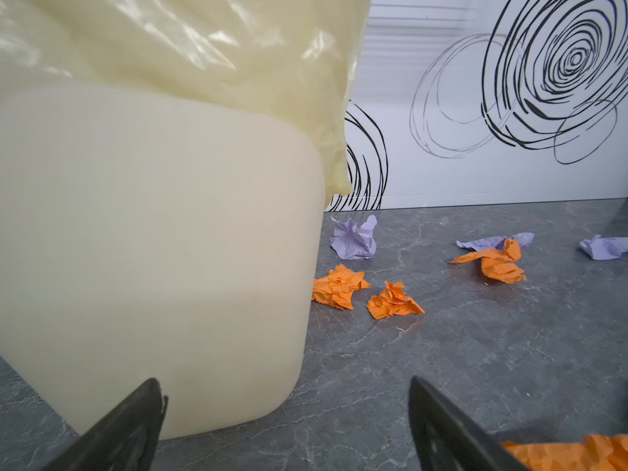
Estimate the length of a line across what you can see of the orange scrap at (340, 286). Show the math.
Physical span ≈ 5.2 cm
Edges: (333, 307), (348, 268)
Apparent span = √((348 − 333)² + (307 − 268)²) = 42 px
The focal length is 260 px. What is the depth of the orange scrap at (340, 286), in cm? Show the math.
Distance = focal length × physical span ÷ apparent span = 260 × 5.2 ÷ 42 = 32.2 cm
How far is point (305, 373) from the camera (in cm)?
23.8
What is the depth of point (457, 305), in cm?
30.8
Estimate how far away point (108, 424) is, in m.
0.070
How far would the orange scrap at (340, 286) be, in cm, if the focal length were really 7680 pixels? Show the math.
Distance = focal length × physical span ÷ apparent span = 7680 × 5.2 ÷ 42 = 950.9 cm
